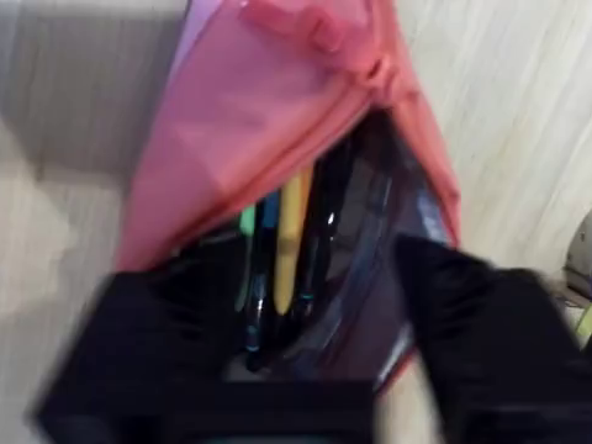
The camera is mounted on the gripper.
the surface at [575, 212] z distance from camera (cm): 38
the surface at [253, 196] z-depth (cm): 18
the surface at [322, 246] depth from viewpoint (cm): 23
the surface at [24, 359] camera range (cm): 23
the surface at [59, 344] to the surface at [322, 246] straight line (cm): 14
